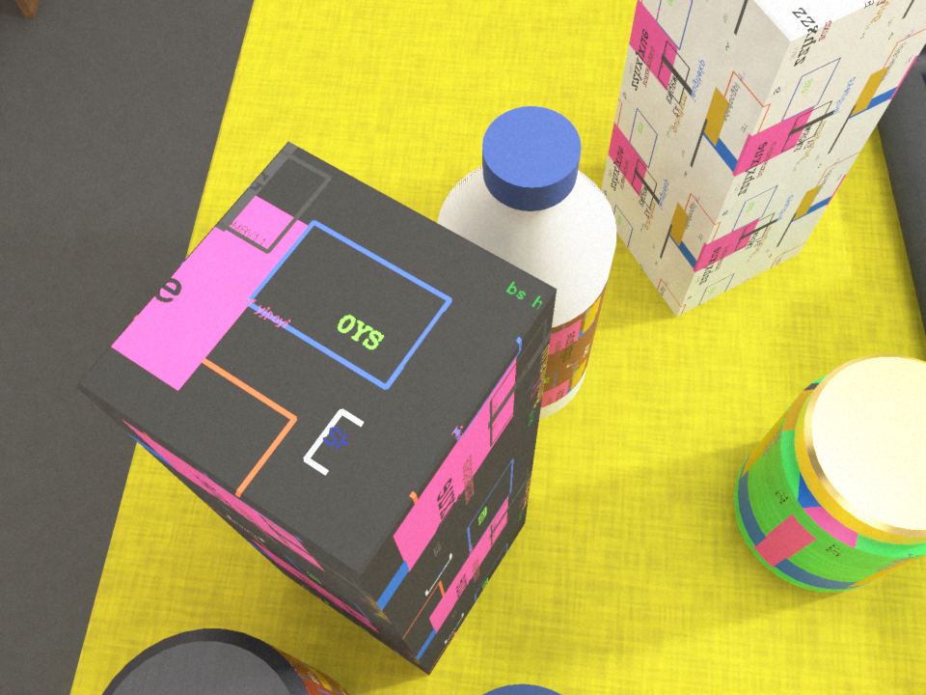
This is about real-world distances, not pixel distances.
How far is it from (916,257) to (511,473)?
0.25 m

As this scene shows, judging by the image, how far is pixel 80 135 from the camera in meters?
1.38

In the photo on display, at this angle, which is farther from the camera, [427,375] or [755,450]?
[755,450]

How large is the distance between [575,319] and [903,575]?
0.18 m

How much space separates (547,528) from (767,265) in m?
0.16

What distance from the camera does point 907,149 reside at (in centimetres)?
44.1

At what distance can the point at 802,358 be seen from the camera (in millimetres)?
424

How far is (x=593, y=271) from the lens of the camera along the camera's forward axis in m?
0.31

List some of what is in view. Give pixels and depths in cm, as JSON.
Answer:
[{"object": "box", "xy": [345, 396], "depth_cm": 19.0}]

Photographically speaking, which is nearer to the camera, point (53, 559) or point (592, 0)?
point (592, 0)

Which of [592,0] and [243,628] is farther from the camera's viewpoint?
[592,0]

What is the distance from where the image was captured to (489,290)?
199mm

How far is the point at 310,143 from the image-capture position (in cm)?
48.1

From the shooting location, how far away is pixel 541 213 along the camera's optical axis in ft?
0.96

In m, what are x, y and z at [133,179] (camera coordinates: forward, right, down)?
(1.345, -0.478, -0.244)

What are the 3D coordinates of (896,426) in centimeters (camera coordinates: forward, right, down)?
(31.0, 14.5, 2.6)

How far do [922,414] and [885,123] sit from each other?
203mm

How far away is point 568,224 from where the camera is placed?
11.76 inches
